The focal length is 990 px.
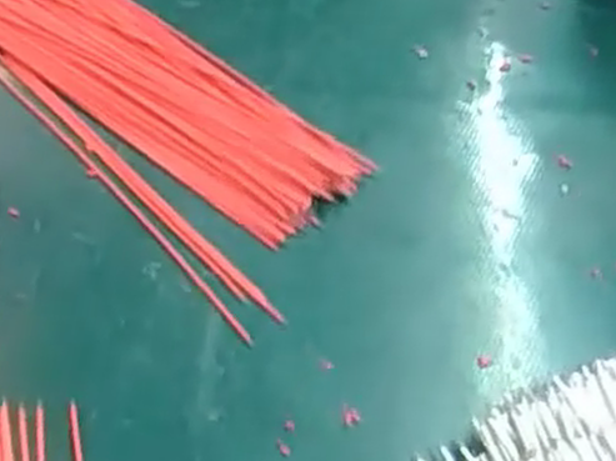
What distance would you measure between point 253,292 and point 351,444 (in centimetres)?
5.6

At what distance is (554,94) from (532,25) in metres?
0.031

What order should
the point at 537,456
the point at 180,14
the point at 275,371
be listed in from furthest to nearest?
the point at 180,14
the point at 275,371
the point at 537,456

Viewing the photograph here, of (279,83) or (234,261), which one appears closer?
(234,261)

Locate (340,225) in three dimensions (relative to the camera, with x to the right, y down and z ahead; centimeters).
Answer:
(1.1, -0.2, 33.2)

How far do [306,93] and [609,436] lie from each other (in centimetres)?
15.8

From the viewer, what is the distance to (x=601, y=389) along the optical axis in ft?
0.959

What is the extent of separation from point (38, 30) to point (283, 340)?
14.7cm

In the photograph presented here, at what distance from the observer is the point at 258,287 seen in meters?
0.314

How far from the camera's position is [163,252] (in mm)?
319

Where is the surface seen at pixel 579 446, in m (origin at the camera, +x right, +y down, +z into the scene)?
(0.074, 0.059, 0.275)

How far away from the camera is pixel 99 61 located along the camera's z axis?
0.352m

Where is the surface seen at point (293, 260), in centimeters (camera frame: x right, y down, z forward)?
(-0.5, 1.0, 32.3)

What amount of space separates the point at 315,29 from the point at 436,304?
0.120 meters

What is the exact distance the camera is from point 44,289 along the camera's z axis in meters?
0.310

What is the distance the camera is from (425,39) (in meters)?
0.376

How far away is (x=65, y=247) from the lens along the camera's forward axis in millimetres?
317

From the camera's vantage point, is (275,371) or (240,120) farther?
(240,120)

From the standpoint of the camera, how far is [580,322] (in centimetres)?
32.6

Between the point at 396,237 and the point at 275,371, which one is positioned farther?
the point at 396,237

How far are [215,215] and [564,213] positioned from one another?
12.0 centimetres

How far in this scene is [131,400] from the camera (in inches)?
11.47

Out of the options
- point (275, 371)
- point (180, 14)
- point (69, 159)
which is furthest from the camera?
point (180, 14)
